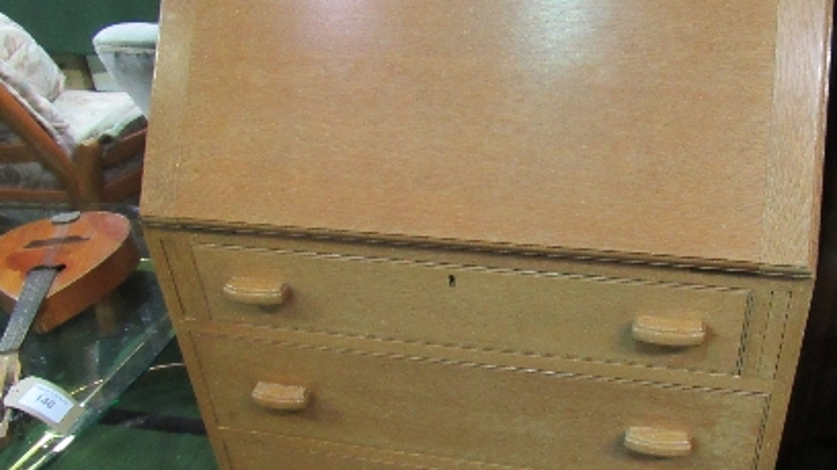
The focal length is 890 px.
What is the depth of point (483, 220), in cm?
105.4
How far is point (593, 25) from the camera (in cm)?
106.1
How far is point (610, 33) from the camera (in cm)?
105.8
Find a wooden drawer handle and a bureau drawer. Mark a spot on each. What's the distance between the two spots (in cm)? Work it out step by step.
Wooden drawer handle: at (657, 442), depth: about 113.1 cm
Bureau drawer: at (489, 413), depth: about 120.2 cm
Gap across the image: about 21.7 cm
Depth gap = 120.2 - 113.1 = 7.1 cm
Straight-line distance = sqrt(gap across the image^2 + depth gap^2) = sqrt(21.7^2 + 7.1^2) = 22.8 cm
